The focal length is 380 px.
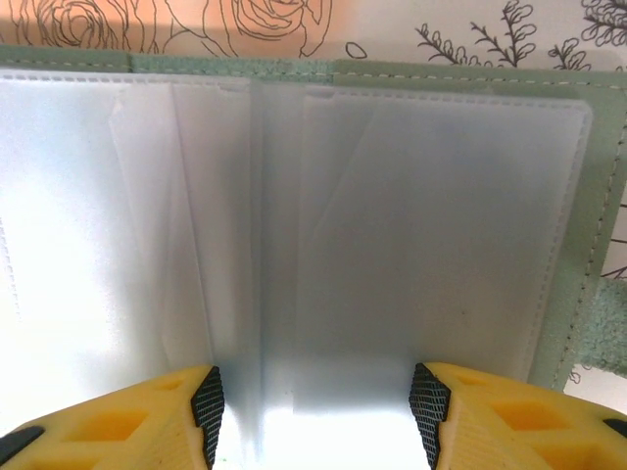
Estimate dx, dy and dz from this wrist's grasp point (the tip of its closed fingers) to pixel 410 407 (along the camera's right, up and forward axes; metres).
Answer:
(0.023, -0.008, 0.002)

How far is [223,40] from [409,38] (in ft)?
0.126

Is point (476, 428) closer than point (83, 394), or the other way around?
point (476, 428)

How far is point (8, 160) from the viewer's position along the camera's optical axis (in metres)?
0.077

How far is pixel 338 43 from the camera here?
7.8 centimetres

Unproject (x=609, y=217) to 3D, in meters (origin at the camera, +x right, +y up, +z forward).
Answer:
(0.062, 0.004, 0.080)

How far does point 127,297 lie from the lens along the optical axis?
0.086 meters

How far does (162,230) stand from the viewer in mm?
81

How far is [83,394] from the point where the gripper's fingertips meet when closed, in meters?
0.059

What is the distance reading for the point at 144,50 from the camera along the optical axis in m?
0.082

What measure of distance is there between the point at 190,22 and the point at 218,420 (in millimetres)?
90

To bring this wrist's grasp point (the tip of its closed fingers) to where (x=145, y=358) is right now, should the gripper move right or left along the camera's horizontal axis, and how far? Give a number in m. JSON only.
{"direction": "left", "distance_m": 0.042}

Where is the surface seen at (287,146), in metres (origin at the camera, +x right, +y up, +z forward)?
(-0.006, 0.017, 0.074)

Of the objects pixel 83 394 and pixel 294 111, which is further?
pixel 83 394

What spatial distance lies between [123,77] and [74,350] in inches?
2.50

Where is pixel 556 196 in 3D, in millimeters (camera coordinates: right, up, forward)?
(48, 8, 76)

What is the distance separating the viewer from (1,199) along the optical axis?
0.264 feet

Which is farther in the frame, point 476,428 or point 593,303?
point 593,303

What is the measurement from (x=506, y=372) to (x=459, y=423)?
26 millimetres

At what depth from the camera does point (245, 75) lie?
0.241 feet

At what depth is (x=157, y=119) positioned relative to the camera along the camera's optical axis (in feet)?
0.241

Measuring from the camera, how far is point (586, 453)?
57 millimetres

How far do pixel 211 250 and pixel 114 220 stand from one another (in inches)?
0.84

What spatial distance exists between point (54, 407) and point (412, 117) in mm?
110
